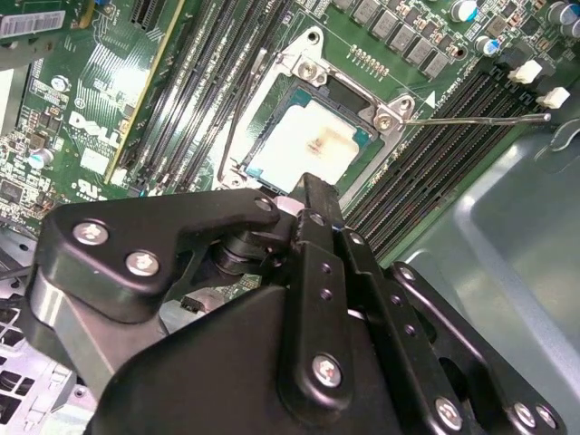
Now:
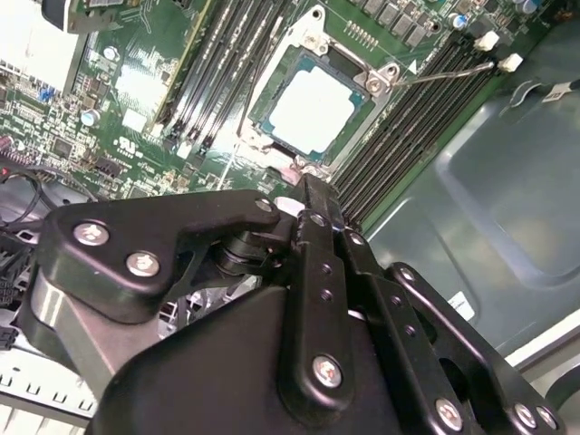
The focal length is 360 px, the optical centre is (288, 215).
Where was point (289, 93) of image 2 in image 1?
[279, 132]
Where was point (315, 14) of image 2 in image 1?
[312, 37]
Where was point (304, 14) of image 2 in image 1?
[298, 37]
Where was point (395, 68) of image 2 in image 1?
[409, 101]
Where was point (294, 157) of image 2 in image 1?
hidden
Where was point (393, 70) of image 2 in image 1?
[407, 103]
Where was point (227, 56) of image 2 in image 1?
[203, 87]
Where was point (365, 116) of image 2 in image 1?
[372, 157]
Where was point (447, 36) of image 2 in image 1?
[474, 64]
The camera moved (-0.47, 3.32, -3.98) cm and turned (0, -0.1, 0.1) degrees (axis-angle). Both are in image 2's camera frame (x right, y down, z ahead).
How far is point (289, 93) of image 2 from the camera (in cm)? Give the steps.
Same point in image 1: (279, 132)
Lens distortion: small
Without the rotation = (279, 132) rotated by (0, 0.1, -0.1) degrees = (279, 132)
Shift in y = 132 - 93 = 39 px
Pixels from centre = 132 - 215 = -83 px
Depth = (focal length * move down - pixels from centre * move ahead) / shift = (360 * 3.32 - (-83) * (-3.98)) / 39 = (1195.2 - 330.34) / 39 = 864.86 / 39 = 22.2 cm
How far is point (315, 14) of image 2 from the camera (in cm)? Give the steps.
Same point in image 1: (312, 37)
Lens distortion: small
Without the rotation = (312, 37) rotated by (0, 0.1, -0.1) degrees = (312, 37)
Shift in y = 37 - 14 = 23 px
Pixels from centre = 37 - 215 = -178 px
Depth = (focal length * move down - pixels from centre * move ahead) / shift = (360 * 3.32 - (-178) * (-3.98)) / 23 = (1195.2 - 708.44) / 23 = 486.76 / 23 = 21.2 cm
